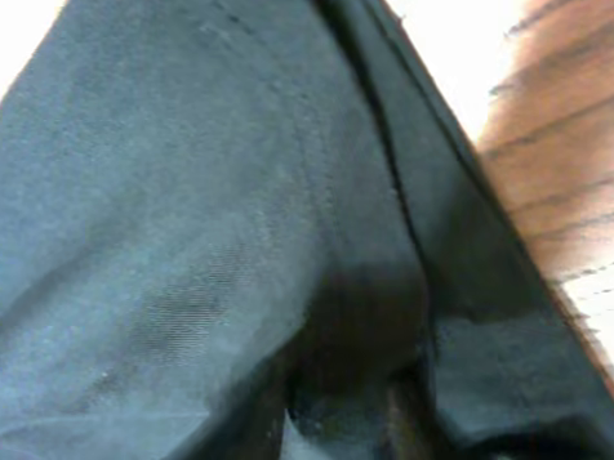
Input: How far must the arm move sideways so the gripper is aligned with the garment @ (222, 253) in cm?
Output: Left by 3 centimeters
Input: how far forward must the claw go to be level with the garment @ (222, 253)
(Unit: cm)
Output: 2 centimeters
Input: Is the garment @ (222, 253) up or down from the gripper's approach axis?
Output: Up
